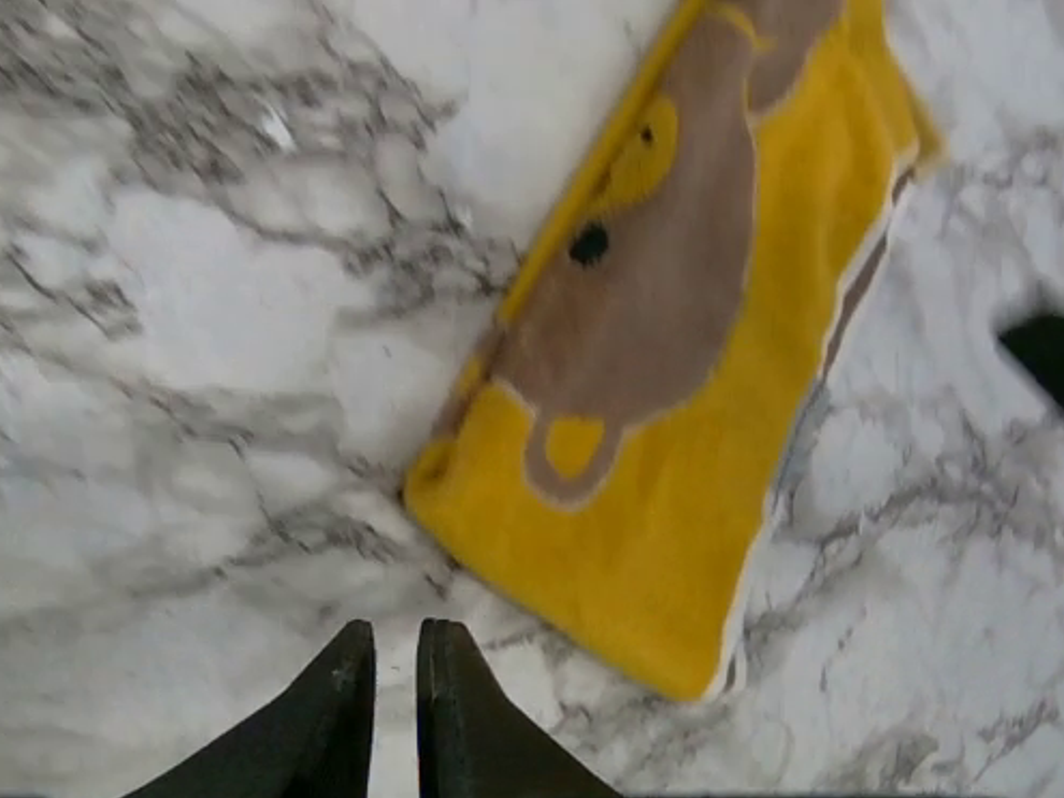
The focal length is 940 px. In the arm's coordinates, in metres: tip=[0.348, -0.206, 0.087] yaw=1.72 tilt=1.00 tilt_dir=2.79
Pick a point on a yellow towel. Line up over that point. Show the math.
Yellow towel: pixel (596, 463)
Going straight down, the gripper lands at: (204, 594)
Error right in the picture ≈ 0.108 m
Error up in the picture ≈ 0.030 m
Picture right, in the arm's axes = (cos(yaw), sin(yaw)) = (cos(1.72), sin(1.72)) = (-0.149, 0.989)
Picture up, in the arm's axes = (-sin(yaw), cos(yaw)) = (-0.989, -0.149)
Move = error right × picture right + error up × picture up = 0.108 × (-0.149, 0.989) + 0.030 × (-0.989, -0.149) = (-0.046, 0.102) m
Goal = tip + move = (0.348, -0.206) + (-0.046, 0.102) = (0.302, -0.104) m
Length of the move = √((-0.046)² + 0.102²) = 0.112 m
Already lined up (within 0.02 m)? 0.112 ≥ 0.02, so no
